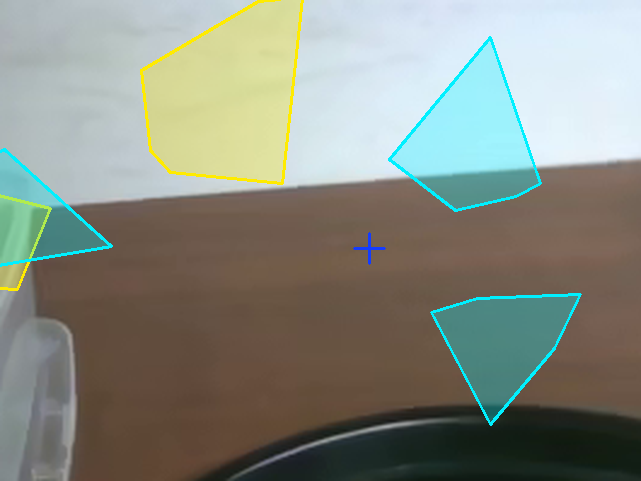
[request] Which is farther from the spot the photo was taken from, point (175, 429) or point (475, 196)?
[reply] point (475, 196)
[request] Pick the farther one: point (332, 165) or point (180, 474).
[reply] point (332, 165)
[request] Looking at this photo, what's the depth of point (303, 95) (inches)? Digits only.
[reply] 23.5
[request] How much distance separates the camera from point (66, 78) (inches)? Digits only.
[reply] 21.8
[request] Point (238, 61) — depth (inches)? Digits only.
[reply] 22.7
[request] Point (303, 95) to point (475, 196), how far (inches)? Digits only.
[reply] 5.7
